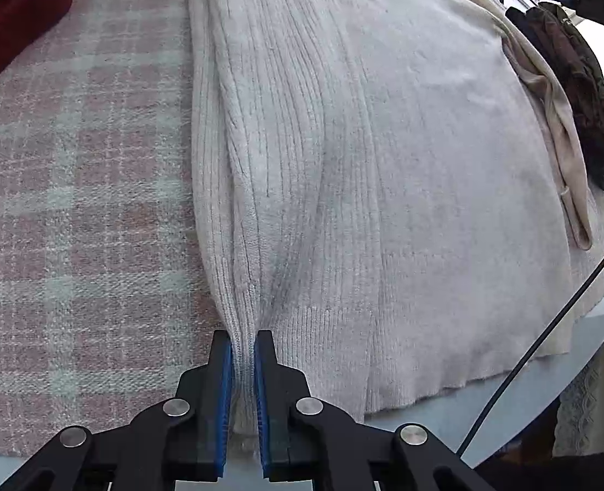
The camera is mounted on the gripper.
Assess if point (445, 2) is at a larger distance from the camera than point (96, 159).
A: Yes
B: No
A: Yes
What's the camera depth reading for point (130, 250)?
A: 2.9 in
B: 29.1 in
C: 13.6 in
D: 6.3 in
D: 6.3 in
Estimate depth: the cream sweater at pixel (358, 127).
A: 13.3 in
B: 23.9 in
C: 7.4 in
C: 7.4 in
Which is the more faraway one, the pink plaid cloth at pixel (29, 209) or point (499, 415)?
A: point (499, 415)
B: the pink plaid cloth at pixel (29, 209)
A: point (499, 415)
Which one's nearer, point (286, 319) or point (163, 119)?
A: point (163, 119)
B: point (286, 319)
B: point (286, 319)
